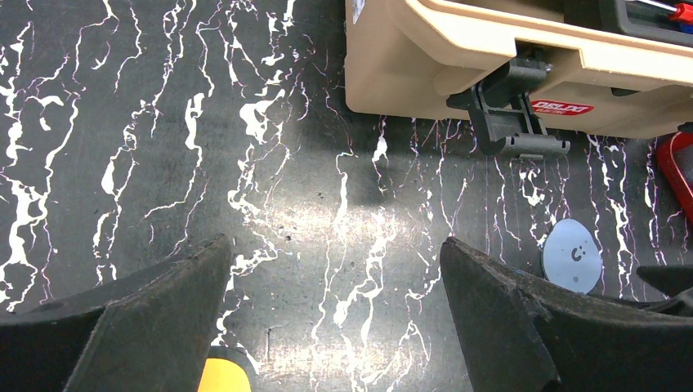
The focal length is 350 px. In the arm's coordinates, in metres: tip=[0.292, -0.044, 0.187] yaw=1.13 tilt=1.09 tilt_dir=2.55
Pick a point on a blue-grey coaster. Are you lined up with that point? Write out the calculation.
Blue-grey coaster: at (571, 259)
Going straight down, the gripper lands at: (281, 254)
Gap right in the picture ≈ 0.327 m
Gap up in the picture ≈ -0.003 m
Picture right, in the arm's axes = (cos(yaw), sin(yaw)) = (cos(1.13), sin(1.13)) = (0.427, 0.904)
Picture up, in the arm's axes = (-sin(yaw), cos(yaw)) = (-0.904, 0.427)
Move = gap right × picture right + gap up × picture up = 0.327 × (0.427, 0.904) + (-0.003) × (-0.904, 0.427) = (0.142, 0.294) m
Goal = tip + move = (0.292, -0.044) + (0.142, 0.294) = (0.434, 0.250) m
Length of the move = √(0.142² + 0.294²) = 0.326 m
Lined up (within 0.02 m)? 0.326 ≥ 0.02, so no
